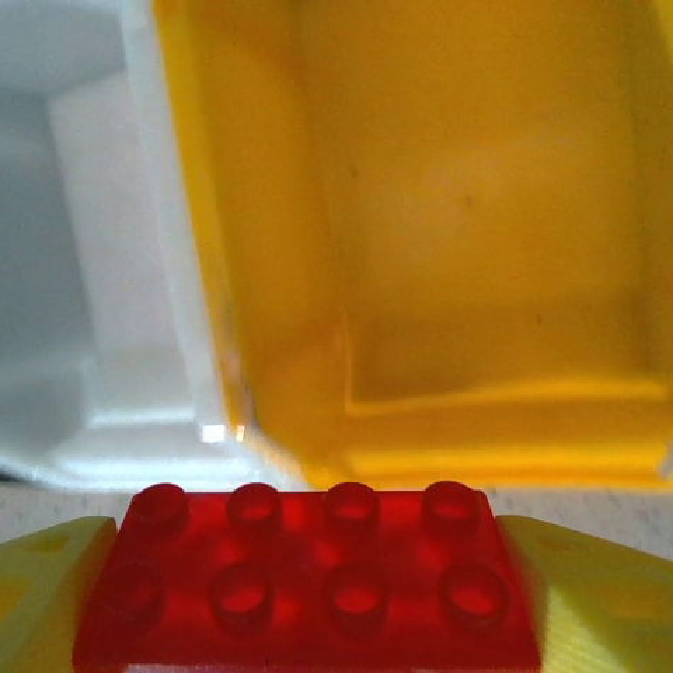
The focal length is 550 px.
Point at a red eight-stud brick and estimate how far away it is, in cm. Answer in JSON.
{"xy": [309, 575], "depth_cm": 8.2}
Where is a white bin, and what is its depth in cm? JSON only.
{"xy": [16, 253], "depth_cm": 21.9}
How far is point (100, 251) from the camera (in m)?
0.24
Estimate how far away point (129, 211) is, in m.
0.23
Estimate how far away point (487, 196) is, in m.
0.18
